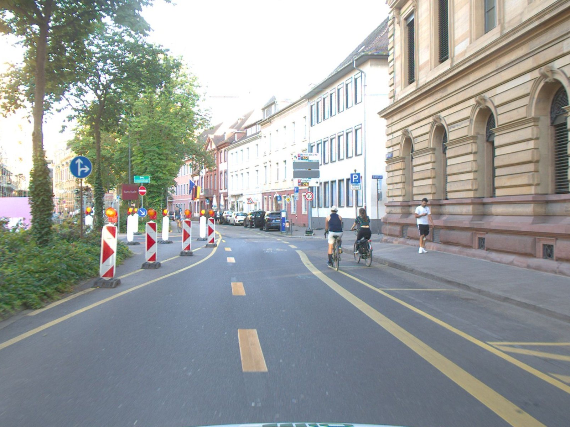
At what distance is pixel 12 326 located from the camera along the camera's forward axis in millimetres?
7396

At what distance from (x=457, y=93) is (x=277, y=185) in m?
44.0

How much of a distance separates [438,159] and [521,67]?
6.60 metres

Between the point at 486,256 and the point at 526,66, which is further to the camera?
the point at 486,256

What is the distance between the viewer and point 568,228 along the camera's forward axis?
12554mm

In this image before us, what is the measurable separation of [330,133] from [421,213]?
27.9 metres

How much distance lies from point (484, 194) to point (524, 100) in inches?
144

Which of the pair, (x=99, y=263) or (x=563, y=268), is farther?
(x=99, y=263)

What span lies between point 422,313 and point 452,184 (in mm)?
10993

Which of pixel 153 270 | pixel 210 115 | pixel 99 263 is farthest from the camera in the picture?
pixel 210 115

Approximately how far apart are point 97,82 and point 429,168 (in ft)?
39.4

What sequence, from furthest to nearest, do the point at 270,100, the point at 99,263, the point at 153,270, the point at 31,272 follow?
the point at 270,100 > the point at 153,270 > the point at 99,263 > the point at 31,272

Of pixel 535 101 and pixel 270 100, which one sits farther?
pixel 270 100

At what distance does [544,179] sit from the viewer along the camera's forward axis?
46.8 feet

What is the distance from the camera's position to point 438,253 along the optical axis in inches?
720

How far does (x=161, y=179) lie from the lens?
3991cm

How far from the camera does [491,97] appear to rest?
1648 cm

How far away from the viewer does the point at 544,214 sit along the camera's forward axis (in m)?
14.2

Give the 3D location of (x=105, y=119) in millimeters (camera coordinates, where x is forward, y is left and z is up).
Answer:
(19410, 6072, 3041)

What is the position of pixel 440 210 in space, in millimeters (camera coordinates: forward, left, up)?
(21012, -5655, 114)

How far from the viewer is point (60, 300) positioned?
9355 millimetres

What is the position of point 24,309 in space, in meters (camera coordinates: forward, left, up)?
(8.45, 3.84, -1.35)

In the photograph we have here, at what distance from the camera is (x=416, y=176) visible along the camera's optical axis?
74.0 feet
